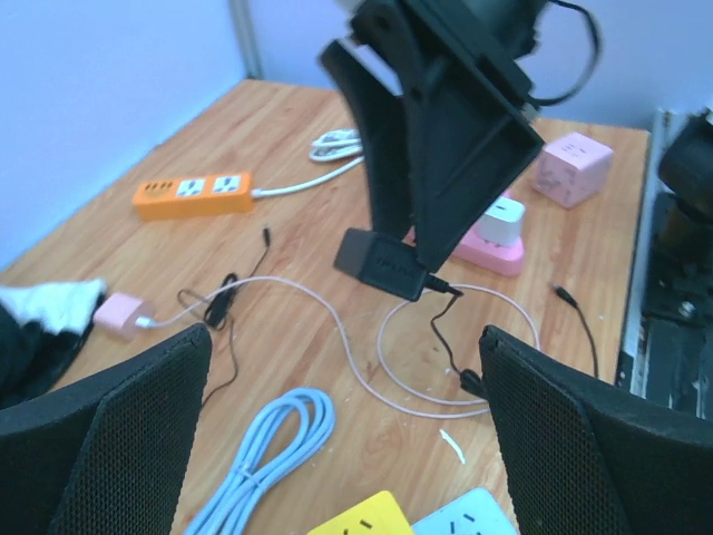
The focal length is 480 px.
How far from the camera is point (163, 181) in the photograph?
0.66 meters

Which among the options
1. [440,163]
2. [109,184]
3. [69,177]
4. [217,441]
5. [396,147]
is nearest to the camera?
[440,163]

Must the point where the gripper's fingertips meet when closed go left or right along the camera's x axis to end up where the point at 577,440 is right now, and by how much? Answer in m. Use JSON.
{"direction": "right", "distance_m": 0.044}

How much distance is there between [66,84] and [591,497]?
0.78 meters

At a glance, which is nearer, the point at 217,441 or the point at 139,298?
the point at 217,441

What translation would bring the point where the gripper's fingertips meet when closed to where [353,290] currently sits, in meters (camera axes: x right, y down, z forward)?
(0.001, 0.005, 0.378)

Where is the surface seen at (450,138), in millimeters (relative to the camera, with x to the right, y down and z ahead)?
(44, -60, 227)

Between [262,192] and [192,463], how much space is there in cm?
36.5

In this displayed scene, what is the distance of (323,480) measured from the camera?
38.6 centimetres

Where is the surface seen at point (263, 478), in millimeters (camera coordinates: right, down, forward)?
(-73, 164, 370)

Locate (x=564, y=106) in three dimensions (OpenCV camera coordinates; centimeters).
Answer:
(33.2, -25.8, 77.7)

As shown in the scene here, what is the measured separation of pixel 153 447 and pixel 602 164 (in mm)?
588

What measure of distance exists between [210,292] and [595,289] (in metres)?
0.42

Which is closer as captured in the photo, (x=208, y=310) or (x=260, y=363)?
(x=260, y=363)

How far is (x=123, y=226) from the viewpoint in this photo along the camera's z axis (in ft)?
2.12

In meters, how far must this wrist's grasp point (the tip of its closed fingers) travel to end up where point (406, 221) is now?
0.14

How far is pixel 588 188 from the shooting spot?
22.86 inches

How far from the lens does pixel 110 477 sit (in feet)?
0.28

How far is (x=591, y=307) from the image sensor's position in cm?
48.3

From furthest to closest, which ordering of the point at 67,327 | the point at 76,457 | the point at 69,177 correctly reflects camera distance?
the point at 69,177, the point at 67,327, the point at 76,457

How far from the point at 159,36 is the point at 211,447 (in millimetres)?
665

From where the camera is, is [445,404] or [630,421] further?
[445,404]

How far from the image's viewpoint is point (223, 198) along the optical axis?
2.058 feet

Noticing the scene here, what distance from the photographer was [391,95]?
0.27 m

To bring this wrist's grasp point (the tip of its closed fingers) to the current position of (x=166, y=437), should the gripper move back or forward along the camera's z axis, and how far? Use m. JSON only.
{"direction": "back", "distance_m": 0.036}

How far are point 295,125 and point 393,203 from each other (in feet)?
1.86

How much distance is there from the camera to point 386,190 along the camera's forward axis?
273mm
